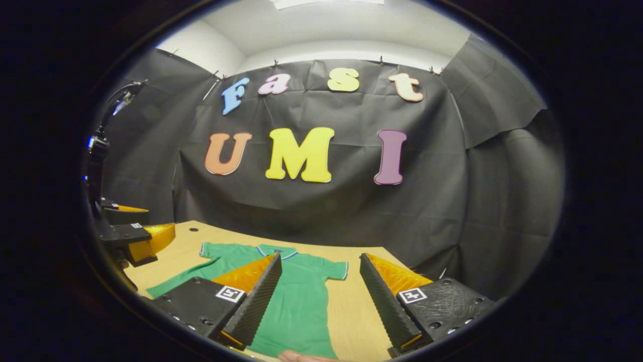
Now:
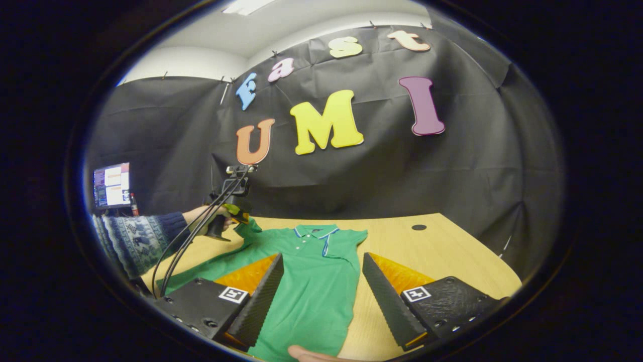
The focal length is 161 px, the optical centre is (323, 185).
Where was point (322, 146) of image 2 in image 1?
[292, 176]
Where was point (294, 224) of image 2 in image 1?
[256, 242]
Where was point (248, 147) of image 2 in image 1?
[219, 155]
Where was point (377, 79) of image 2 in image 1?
[360, 123]
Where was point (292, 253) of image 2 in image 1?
hidden
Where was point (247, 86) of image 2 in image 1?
[235, 90]
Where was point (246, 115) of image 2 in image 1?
[224, 121]
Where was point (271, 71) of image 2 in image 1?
[264, 82]
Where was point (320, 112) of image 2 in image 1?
[298, 143]
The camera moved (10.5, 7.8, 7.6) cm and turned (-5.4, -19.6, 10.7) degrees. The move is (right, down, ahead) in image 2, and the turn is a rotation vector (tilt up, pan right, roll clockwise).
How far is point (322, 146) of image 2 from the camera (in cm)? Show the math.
Same point in image 1: (292, 176)
Lens distortion: too large to triangulate
Estimated depth ≈ 70.8 cm
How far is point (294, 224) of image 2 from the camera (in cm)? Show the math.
Same point in image 1: (256, 242)
Lens distortion: too large to triangulate
Estimated depth ≈ 68.5 cm
